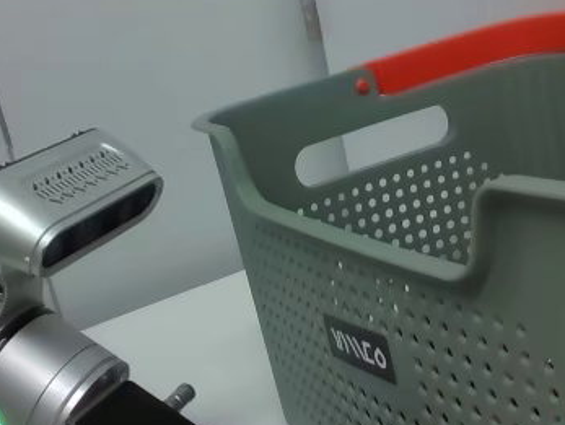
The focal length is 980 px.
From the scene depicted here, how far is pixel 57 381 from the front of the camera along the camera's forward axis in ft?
1.492

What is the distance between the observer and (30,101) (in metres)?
0.843

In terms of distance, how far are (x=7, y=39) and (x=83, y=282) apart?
0.229 m

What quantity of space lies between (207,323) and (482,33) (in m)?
0.325

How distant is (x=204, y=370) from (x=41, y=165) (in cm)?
29.8

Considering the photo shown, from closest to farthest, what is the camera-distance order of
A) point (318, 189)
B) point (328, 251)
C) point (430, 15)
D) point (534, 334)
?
point (534, 334)
point (328, 251)
point (318, 189)
point (430, 15)

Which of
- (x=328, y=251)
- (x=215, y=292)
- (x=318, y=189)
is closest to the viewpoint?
(x=328, y=251)

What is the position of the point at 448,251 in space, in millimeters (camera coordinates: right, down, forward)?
(108, 26, 656)

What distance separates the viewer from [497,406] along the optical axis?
0.362 metres

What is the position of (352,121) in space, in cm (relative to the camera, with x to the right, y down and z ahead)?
(4.3, -5.7, 61.4)

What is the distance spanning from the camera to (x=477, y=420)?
376mm

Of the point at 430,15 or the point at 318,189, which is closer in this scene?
the point at 318,189

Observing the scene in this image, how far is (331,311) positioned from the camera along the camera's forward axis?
0.456 m

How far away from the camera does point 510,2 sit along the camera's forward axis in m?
0.684

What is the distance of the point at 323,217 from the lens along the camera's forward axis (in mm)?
616

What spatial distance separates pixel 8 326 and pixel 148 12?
1.504 ft

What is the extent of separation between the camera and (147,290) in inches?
36.33

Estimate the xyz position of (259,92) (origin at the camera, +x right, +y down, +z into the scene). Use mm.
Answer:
(-21, -113, 923)

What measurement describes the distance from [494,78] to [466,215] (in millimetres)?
89

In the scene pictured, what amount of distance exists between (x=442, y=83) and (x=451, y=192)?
71 mm

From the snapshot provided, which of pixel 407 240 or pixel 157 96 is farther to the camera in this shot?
pixel 157 96

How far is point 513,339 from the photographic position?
0.339m

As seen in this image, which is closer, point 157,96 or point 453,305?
point 453,305
